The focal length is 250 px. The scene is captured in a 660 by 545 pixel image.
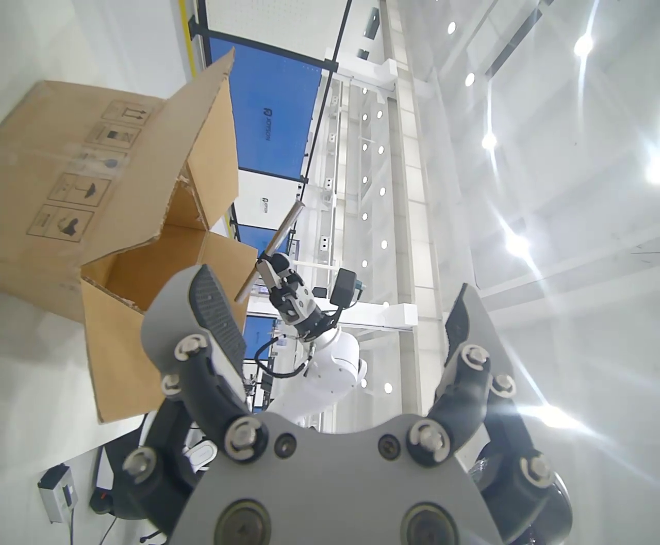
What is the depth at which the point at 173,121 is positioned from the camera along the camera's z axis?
0.230 metres

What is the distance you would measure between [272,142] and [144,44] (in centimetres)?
144.8

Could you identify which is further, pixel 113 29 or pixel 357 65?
pixel 357 65

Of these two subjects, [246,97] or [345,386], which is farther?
[246,97]

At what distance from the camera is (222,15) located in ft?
5.454

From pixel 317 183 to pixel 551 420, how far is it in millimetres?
7334

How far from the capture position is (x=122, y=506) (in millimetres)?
1266

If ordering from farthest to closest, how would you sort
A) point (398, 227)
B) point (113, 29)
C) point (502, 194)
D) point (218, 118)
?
1. point (398, 227)
2. point (502, 194)
3. point (113, 29)
4. point (218, 118)

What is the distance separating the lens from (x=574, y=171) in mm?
3201

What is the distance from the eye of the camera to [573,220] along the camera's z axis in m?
3.221

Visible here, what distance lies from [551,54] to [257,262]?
560.7 centimetres

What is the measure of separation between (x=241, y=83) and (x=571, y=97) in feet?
14.507

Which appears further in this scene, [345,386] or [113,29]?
[113,29]

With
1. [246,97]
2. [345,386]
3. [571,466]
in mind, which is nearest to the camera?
[345,386]

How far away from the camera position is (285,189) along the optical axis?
3.326 metres

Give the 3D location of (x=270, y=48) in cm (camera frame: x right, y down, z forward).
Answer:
(-53.5, -176.8, 185.6)

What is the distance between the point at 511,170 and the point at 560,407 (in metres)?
3.691

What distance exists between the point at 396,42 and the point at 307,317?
8681 millimetres

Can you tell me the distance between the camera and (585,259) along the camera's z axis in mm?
3072

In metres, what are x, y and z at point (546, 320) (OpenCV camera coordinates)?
(3.044, 0.713, 3.468)

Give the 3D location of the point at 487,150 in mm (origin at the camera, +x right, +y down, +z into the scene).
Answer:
(2754, -2248, 4439)

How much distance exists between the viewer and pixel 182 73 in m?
1.765

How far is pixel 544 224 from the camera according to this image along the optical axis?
356.1cm
